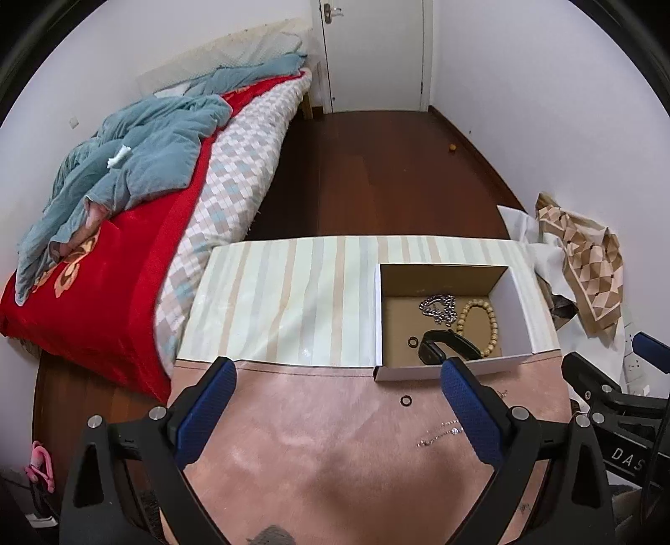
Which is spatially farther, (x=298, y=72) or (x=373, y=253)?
(x=298, y=72)

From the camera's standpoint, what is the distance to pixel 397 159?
1.355m

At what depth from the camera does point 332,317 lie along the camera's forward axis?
0.335 meters

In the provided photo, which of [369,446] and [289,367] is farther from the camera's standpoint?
[289,367]

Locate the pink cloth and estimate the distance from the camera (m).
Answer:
(327, 452), 0.243 m

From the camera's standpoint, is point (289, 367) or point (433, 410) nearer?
point (433, 410)

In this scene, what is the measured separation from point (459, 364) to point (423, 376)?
0.586 ft

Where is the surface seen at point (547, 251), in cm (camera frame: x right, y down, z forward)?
(67.7, -10.5, 61.4)

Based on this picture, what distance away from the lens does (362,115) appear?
5.959ft

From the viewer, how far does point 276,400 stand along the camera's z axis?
28.0cm

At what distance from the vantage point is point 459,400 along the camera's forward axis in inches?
3.49

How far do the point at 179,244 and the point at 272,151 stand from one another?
0.416 metres

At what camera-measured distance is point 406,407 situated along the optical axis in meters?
0.265

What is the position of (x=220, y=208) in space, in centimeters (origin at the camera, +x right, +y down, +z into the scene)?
(-23.6, -15.4, 47.2)

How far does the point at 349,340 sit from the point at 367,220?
842mm

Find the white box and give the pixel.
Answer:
[508, 314]

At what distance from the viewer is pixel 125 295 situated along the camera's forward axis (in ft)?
1.025

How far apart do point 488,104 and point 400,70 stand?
3.222ft

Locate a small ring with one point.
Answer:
(405, 401)

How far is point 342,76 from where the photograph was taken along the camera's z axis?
5.234 ft
